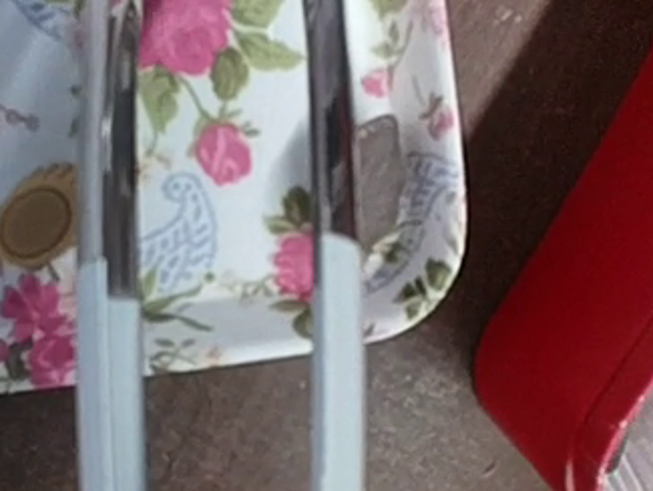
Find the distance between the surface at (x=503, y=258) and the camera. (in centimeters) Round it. Approximately 16 cm
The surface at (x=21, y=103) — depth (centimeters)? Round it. Approximately 14 cm
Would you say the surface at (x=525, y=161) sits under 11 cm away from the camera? No
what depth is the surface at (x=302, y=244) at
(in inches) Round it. Approximately 6 in
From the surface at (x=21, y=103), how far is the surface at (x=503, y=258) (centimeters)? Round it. Approximately 12 cm
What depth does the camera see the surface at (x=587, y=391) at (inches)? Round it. Approximately 5 in
